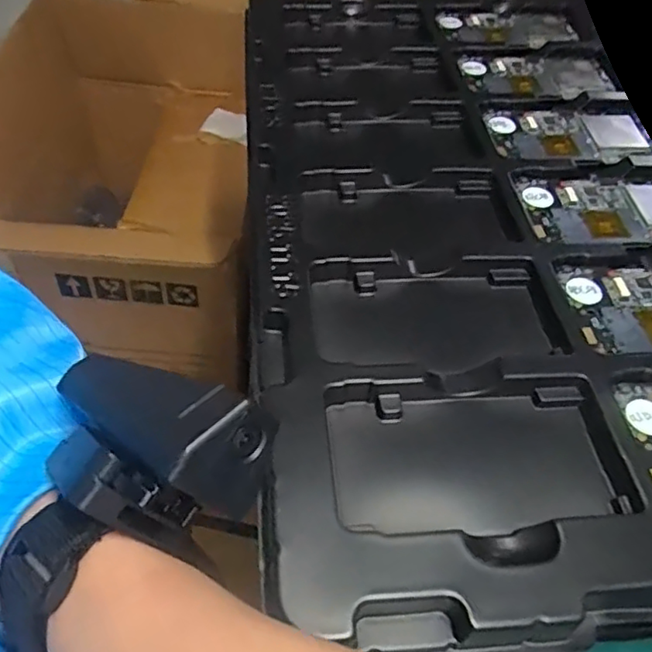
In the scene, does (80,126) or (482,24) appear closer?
(482,24)

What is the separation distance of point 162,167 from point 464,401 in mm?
767

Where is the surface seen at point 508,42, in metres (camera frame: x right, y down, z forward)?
(0.162, -0.252, 0.536)

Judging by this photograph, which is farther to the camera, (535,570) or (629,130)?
(629,130)

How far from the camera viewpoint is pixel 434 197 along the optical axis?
41.7cm

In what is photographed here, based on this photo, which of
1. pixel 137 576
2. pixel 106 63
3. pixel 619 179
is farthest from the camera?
pixel 106 63

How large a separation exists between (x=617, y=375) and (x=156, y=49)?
1.144 metres

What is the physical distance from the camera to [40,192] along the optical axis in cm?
96.1

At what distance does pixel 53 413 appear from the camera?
0.201 m

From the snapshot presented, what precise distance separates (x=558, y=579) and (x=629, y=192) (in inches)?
11.14

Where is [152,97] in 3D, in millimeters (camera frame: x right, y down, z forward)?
(-315, -415, 1092)

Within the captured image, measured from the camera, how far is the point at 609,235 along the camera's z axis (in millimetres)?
378

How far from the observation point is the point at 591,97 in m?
0.487

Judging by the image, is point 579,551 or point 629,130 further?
point 629,130

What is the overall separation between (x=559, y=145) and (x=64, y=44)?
99.6 cm

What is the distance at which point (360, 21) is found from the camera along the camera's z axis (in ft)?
1.884

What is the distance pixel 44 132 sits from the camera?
91.8 centimetres

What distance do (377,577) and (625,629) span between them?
112 millimetres

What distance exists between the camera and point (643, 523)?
252mm

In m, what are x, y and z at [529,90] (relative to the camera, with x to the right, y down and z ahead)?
(0.163, -0.189, 0.483)

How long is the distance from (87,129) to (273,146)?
72.9 cm

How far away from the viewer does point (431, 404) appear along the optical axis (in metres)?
0.300

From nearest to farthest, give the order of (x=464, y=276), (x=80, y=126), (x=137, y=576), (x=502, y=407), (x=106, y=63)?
(x=137, y=576)
(x=502, y=407)
(x=464, y=276)
(x=80, y=126)
(x=106, y=63)
